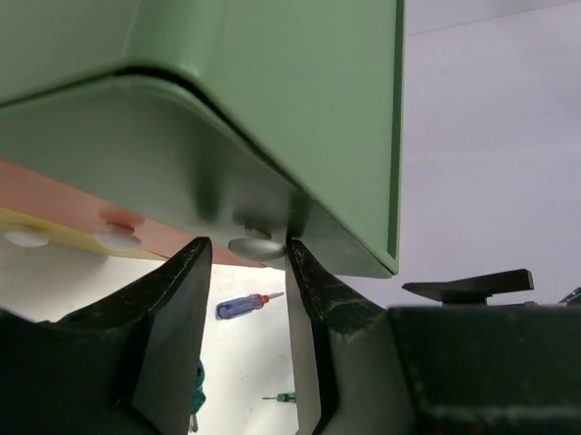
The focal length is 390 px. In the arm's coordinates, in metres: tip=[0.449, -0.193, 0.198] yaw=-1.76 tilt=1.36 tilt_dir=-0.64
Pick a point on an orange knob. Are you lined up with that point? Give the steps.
Orange knob: pixel (116, 237)
Going straight down, the gripper lands at: (246, 247)
Error right in the image ≈ -0.006 m
Error up in the image ≈ 0.006 m
Image right, in the arm's axes = (cos(yaw), sin(yaw)) = (cos(-1.76), sin(-1.76)) = (-0.188, -0.982)
Image up, in the arm's axes = (-sin(yaw), cos(yaw)) = (0.982, -0.188)
Move = error right × image right + error up × image up = -0.006 × (-0.188, -0.982) + 0.006 × (0.982, -0.188) = (0.007, 0.005) m
New position = tip + move = (0.449, -0.193) + (0.007, 0.005) = (0.456, -0.188) m
Length of the move = √(0.007² + 0.005²) = 0.009 m
Lined up (within 0.02 m)? 0.009 < 0.02, so yes
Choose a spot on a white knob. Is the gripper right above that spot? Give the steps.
White knob: pixel (256, 247)
Going straight down, the gripper lands at: (246, 247)
Error right in the image ≈ -0.008 m, ignoring height (the point only appears right of the landing spot because of the viewpoint)
Error up in the image ≈ -0.002 m
Image right, in the arm's axes = (cos(yaw), sin(yaw)) = (cos(-1.76), sin(-1.76)) = (-0.188, -0.982)
Image up, in the arm's axes = (-sin(yaw), cos(yaw)) = (0.982, -0.188)
Move = error right × image right + error up × image up = -0.008 × (-0.188, -0.982) + (-0.002) × (0.982, -0.188) = (0.000, 0.008) m
New position = tip + move = (0.449, -0.193) + (0.000, 0.008) = (0.449, -0.185) m
Length of the move = √(0.000² + 0.008²) = 0.008 m
Lined up (within 0.02 m)? 0.008 < 0.02, so yes
